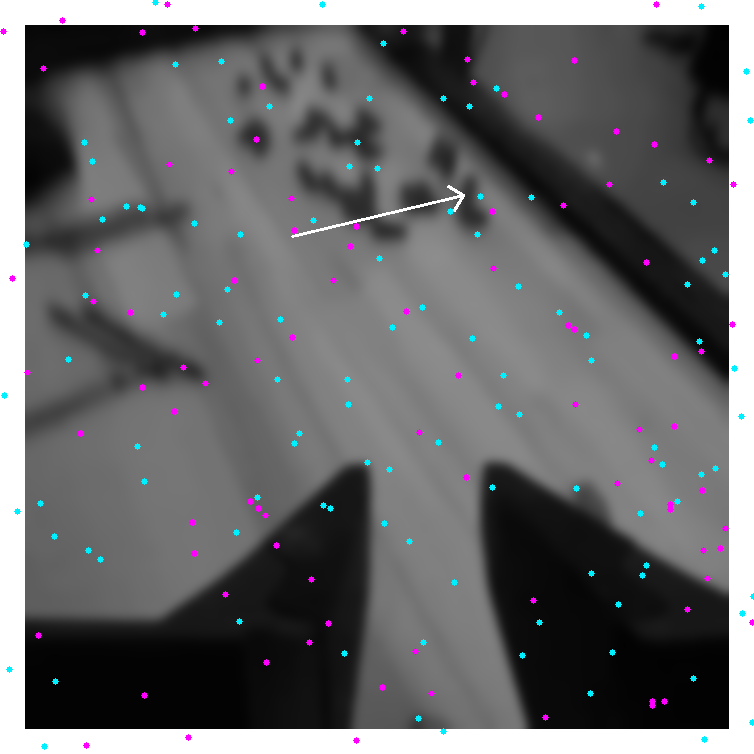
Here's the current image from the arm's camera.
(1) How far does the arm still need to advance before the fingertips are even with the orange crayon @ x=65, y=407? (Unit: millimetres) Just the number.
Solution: 213
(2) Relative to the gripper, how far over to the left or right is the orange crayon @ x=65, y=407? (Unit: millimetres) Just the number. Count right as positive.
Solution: -170
